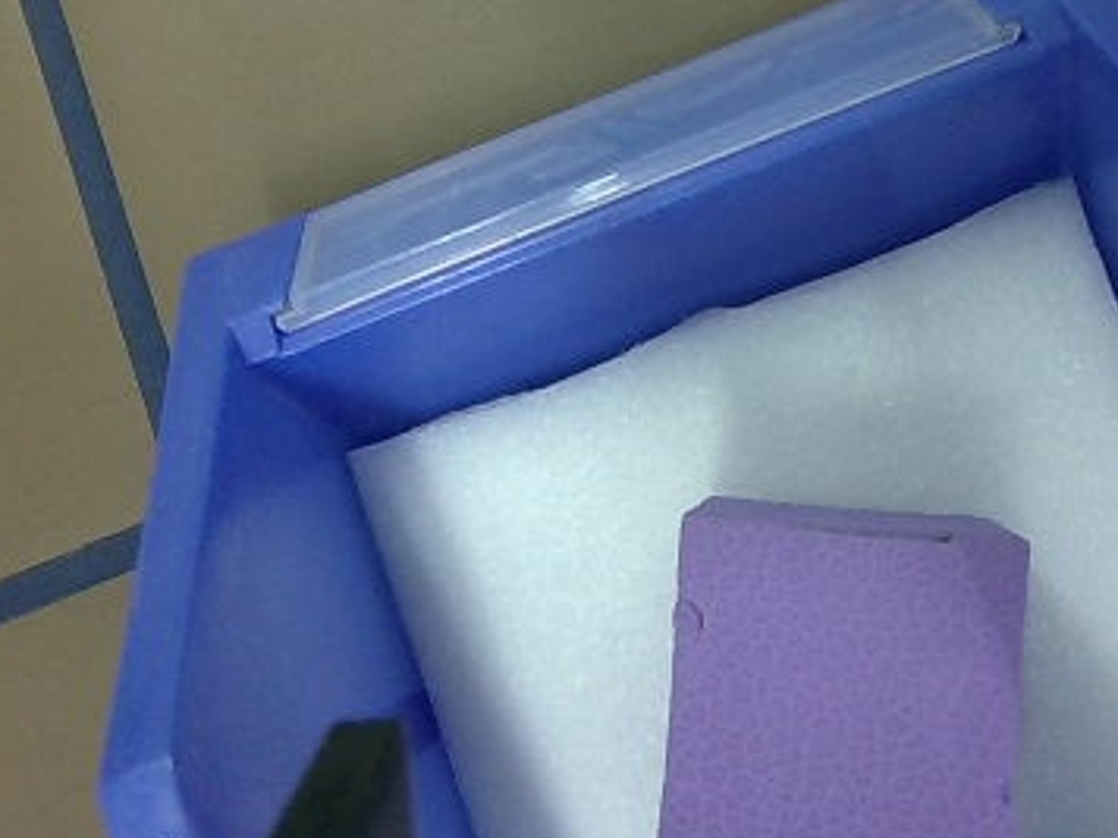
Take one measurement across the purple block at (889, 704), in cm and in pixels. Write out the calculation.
True size ≈ 5.7 cm
Edges: (672, 688), (1023, 714)
Size in the image = √((1023 - 672)² + (714 - 688)²) = 352 px
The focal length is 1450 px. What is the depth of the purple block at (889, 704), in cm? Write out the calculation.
Depth = focal length · true size / size in the image = 1450 · 5.7 / 352 = 23.5 cm
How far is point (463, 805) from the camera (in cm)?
29.2
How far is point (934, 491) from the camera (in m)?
0.29
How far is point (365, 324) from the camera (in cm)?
26.8
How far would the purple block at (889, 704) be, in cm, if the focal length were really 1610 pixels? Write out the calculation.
Depth = focal length · true size / size in the image = 1610 · 5.7 / 352 = 26.1 cm
